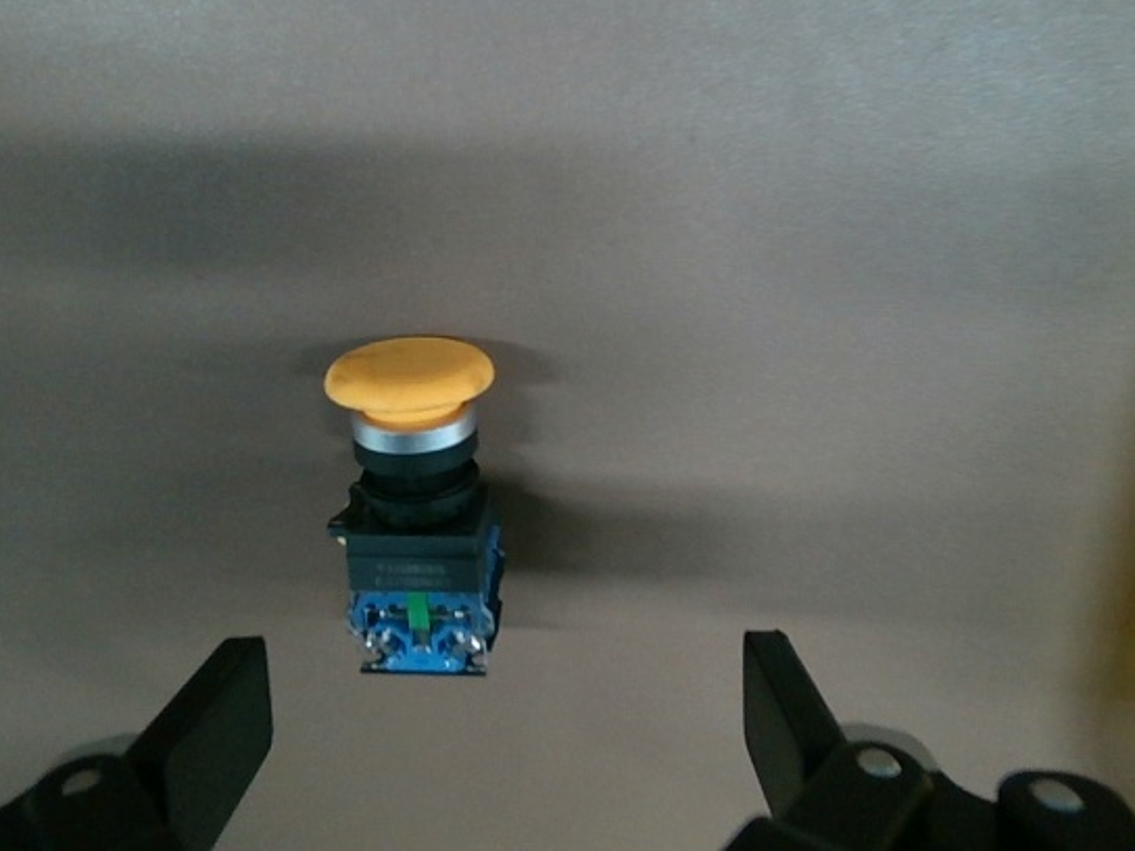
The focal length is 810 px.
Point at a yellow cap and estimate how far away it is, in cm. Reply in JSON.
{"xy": [409, 382], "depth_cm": 18.4}
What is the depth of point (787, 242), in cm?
19.4
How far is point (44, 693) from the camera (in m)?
0.240
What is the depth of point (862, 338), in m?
0.199
